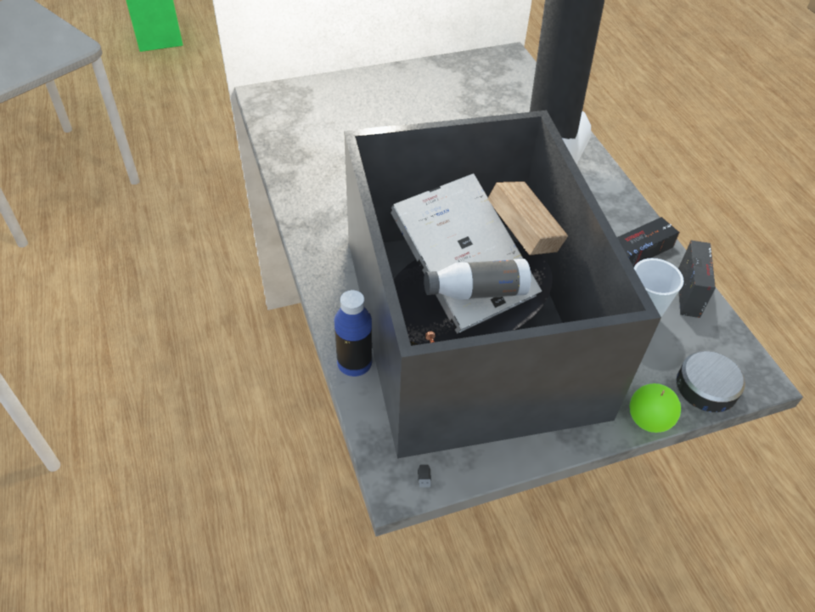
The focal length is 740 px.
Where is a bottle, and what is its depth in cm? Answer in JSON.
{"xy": [480, 280], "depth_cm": 94.7}
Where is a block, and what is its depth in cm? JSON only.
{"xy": [527, 218], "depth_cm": 99.1}
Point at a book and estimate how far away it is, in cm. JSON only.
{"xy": [459, 238], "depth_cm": 101.5}
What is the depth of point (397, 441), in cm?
93.1
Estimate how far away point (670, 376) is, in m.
1.057
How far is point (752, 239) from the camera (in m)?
2.247
